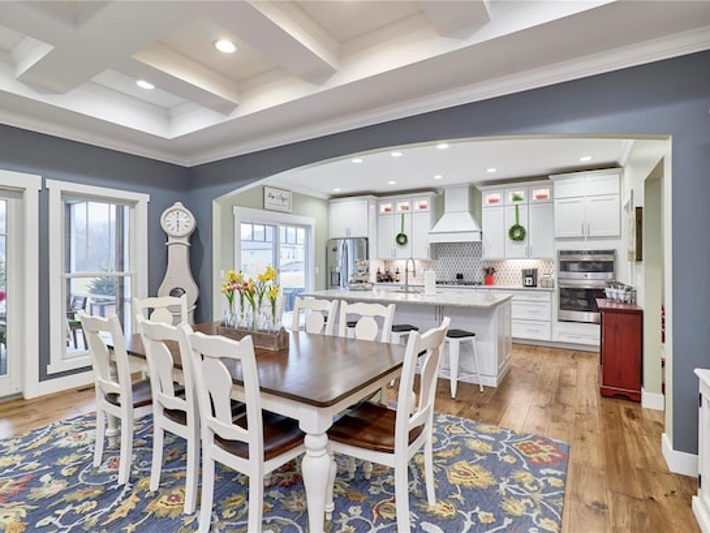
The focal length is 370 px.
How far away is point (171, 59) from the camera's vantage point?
2.87 m

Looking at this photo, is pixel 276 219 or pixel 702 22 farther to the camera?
pixel 276 219

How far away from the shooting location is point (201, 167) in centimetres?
475

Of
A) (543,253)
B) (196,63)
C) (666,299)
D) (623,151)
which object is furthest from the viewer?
(543,253)

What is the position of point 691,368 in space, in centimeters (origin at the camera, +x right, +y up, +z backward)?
(201, -61, -217)

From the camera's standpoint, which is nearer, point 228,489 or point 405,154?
point 228,489

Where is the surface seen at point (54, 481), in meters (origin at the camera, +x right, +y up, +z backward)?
(-1.76, -1.26, -2.27)

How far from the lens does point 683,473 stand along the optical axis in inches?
86.5

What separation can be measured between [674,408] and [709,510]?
0.72 metres

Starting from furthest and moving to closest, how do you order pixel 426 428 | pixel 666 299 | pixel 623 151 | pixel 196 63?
pixel 623 151, pixel 196 63, pixel 666 299, pixel 426 428

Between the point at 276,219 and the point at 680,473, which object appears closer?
the point at 680,473

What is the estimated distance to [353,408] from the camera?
7.09 feet

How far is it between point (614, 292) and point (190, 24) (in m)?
4.55

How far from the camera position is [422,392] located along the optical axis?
188cm

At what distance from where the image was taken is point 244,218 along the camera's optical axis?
5911mm

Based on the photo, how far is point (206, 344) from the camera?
5.44ft

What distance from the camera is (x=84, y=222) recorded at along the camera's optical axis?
410cm

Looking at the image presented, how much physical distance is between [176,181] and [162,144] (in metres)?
0.60

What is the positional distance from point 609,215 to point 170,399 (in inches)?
228

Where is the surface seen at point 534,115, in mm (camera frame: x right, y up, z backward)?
(1282, 1075, -2618)

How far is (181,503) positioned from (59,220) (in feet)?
10.3

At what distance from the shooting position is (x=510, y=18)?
214 cm

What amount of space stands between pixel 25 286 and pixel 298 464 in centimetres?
314
